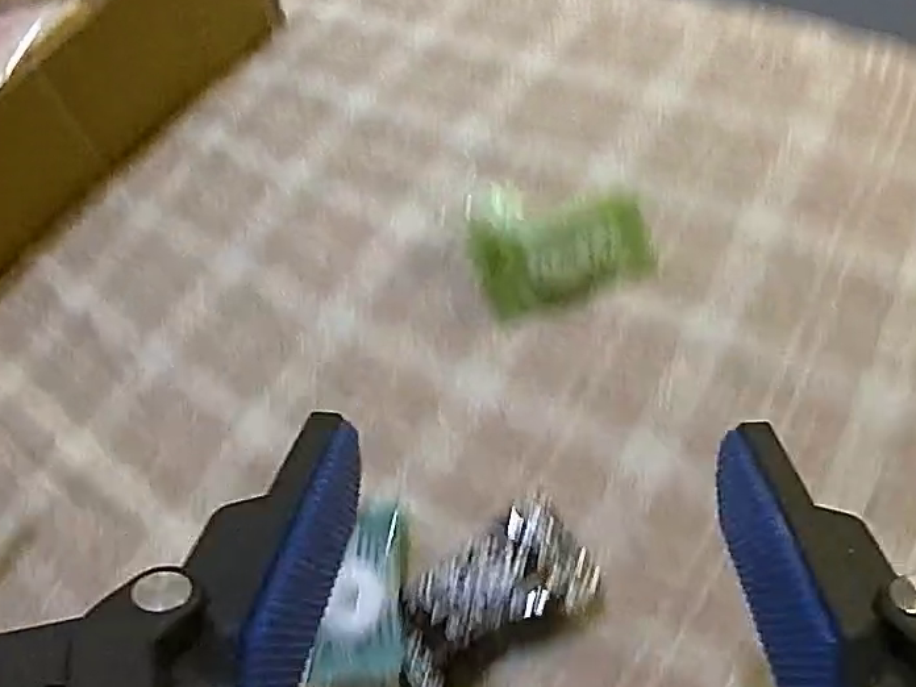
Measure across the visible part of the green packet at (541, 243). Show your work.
Physical size ~ 5.0 cm
Endpoints: (472, 268), (641, 209)
Size in pixels = sqrt((641 - 472)**2 + (268 - 209)**2) = 179 px
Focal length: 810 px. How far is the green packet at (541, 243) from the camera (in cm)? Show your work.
Distance from the camera = focal length * physical size / size in pixels = 810 * 5.0 / 179 = 22.6 cm
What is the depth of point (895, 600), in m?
0.071
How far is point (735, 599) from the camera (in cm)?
16.8
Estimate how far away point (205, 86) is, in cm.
31.4
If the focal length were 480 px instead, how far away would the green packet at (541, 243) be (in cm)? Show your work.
Distance from the camera = focal length * physical size / size in pixels = 480 * 5.0 / 179 = 13.4 cm
